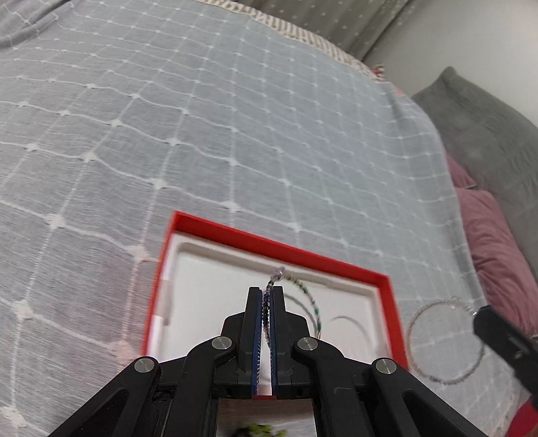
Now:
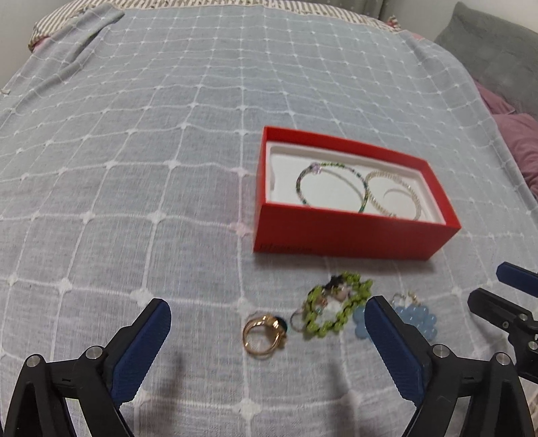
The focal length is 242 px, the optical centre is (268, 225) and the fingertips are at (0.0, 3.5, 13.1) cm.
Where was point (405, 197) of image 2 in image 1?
[351, 329]
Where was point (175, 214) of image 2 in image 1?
[42, 313]
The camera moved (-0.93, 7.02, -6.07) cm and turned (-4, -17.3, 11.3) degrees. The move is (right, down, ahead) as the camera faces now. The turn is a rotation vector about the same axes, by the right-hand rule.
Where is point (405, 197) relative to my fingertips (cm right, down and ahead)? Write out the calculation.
Same point in image 1: (351, 329)
Lens distortion: too large to triangulate
Depth by eye ≈ 19.1 cm
Right of the camera ≈ 12.2 cm
Down from the camera ≈ -2.4 cm
Offset = (right, down, depth) - fingertips = (12.2, -2.4, 19.1) - (0.0, 3.5, 13.1) = (12.2, -5.9, 6.0) cm
Between the fingers? no
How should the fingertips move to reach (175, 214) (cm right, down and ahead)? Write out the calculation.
Same point in image 1: (42, 313)
Lens distortion: too large to triangulate
Depth by eye ≈ 18.1 cm
Right of the camera ≈ -7.4 cm
Down from the camera ≈ -0.8 cm
Offset = (right, down, depth) - fingertips = (-7.4, -0.8, 18.1) - (0.0, 3.5, 13.1) = (-7.4, -4.3, 5.0) cm
Between the fingers? no
